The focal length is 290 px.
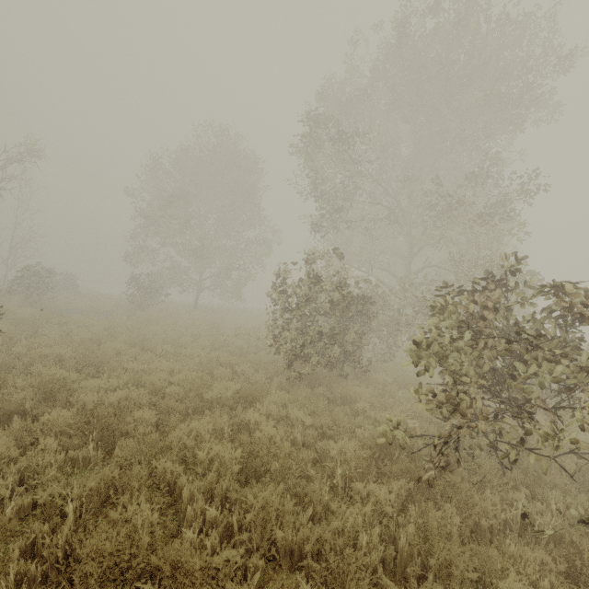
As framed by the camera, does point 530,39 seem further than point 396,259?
No

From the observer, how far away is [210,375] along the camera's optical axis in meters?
8.92

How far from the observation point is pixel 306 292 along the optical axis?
8.69 m

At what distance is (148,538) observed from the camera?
2.82 metres

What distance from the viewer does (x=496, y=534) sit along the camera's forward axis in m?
4.01

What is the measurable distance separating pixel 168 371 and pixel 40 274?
65.1 ft

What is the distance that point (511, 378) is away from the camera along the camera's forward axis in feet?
14.6

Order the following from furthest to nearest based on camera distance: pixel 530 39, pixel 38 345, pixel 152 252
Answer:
pixel 152 252 > pixel 530 39 > pixel 38 345

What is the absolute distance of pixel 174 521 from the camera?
135 inches

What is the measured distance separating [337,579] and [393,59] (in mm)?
18032

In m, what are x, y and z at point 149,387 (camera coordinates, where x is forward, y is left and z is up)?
(6.50, 3.20, -2.06)

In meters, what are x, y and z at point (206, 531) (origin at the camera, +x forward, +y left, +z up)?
(3.38, 1.01, -2.72)

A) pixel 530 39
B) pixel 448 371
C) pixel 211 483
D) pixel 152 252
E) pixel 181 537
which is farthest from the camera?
pixel 152 252

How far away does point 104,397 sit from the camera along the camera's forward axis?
6254 millimetres

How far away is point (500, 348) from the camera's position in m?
4.53

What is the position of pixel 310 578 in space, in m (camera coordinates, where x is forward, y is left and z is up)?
(3.05, -0.17, -2.94)

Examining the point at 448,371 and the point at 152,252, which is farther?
the point at 152,252

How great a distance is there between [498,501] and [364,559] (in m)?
2.52

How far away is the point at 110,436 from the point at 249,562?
3210 mm

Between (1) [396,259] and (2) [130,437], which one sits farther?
(1) [396,259]

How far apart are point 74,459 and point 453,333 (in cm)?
606

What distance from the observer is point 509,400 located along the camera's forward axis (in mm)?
4484

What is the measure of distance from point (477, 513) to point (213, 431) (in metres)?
4.24
